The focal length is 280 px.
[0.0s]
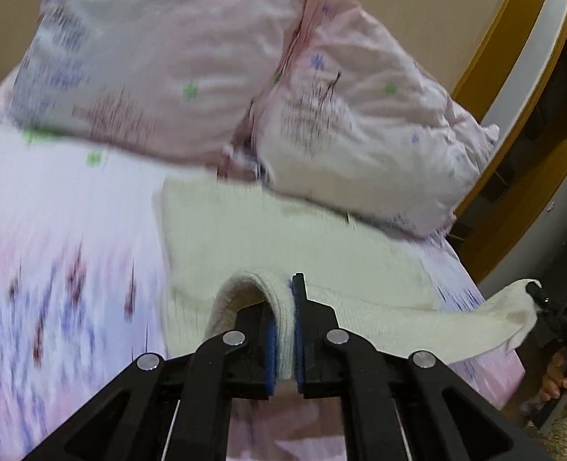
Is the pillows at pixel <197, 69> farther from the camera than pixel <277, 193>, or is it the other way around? pixel <277, 193>
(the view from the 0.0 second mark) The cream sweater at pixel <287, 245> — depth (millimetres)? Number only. 374
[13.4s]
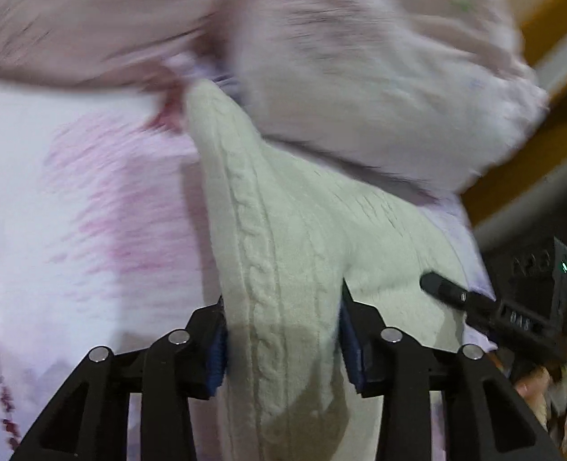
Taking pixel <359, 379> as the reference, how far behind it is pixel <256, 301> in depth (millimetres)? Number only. 21
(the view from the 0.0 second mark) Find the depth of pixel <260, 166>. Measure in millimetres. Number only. 441
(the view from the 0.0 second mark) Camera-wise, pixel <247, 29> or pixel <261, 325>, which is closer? pixel <261, 325>
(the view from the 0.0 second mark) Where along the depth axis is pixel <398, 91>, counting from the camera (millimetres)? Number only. 390
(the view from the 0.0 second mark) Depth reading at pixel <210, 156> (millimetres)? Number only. 413
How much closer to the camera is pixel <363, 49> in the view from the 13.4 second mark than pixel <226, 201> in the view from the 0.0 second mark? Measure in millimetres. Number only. 181
